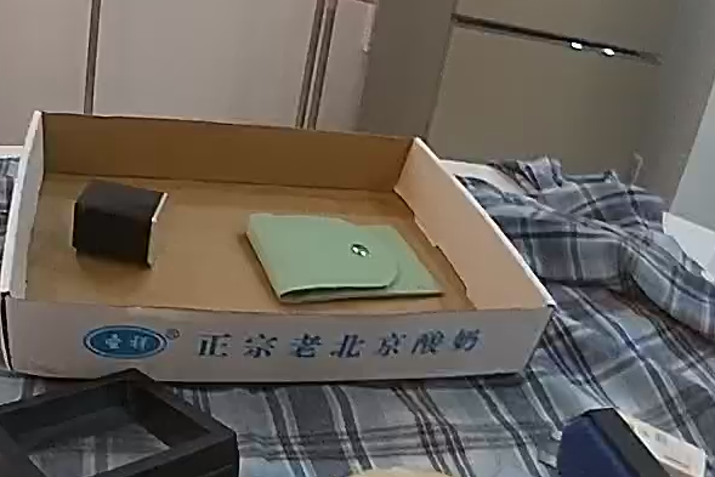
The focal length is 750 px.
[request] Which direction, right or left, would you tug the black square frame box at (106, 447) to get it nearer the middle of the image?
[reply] Right.
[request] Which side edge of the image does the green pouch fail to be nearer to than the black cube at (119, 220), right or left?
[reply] Left.
